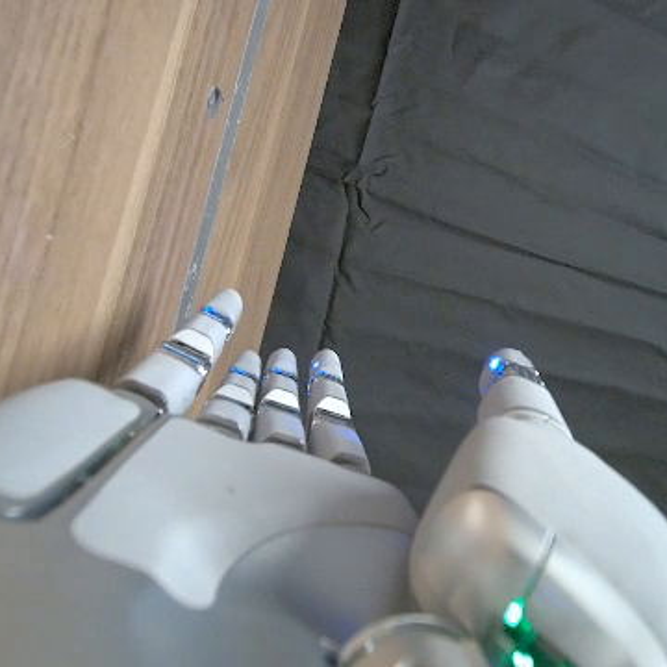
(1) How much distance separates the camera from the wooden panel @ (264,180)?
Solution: 344 millimetres
